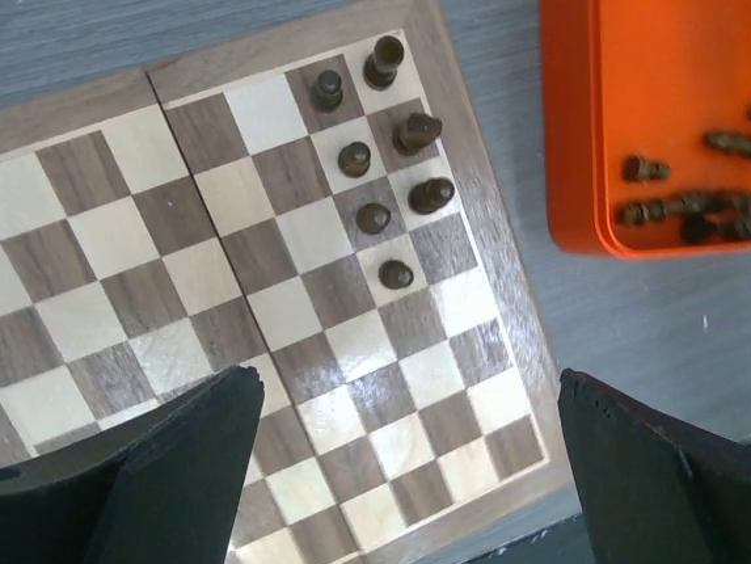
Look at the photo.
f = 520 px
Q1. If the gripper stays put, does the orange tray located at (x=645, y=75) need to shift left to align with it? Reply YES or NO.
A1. YES

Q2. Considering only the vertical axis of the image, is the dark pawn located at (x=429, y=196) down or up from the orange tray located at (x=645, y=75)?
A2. down

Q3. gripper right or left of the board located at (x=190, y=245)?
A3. right

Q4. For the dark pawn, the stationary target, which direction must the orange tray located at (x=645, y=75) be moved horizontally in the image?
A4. left

